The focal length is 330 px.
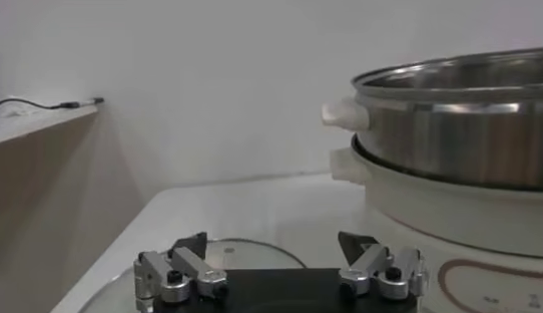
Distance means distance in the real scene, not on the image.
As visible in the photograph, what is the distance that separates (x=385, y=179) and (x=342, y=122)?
0.224ft

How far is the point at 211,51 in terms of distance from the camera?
651 mm

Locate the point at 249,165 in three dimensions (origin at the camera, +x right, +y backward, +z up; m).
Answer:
(-0.048, -0.719, -0.019)

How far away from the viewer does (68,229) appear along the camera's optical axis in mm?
787

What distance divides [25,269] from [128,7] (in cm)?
72.3

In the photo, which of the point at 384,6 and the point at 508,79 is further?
the point at 384,6

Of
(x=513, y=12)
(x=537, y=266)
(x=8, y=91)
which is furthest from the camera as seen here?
(x=8, y=91)

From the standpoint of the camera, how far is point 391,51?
2.082 feet

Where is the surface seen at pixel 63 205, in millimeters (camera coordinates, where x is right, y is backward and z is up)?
(-504, -768, -117)

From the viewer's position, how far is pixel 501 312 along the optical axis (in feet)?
0.87

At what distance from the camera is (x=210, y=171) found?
0.73 meters

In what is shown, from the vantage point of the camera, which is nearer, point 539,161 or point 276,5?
point 539,161

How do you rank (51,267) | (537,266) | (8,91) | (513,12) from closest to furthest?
(537,266) → (513,12) → (8,91) → (51,267)

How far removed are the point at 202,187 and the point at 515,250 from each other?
0.57m

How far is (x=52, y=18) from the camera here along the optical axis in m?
0.65

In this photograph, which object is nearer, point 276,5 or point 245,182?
point 276,5

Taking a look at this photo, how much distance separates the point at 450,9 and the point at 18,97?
2.945 ft

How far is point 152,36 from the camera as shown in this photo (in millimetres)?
647

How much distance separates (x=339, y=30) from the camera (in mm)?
628

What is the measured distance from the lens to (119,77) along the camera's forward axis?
67.4 centimetres

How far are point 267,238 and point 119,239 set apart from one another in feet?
0.83

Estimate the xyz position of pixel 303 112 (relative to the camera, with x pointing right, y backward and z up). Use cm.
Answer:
(6.3, -67.9, 8.9)

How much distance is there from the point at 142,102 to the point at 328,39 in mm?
400
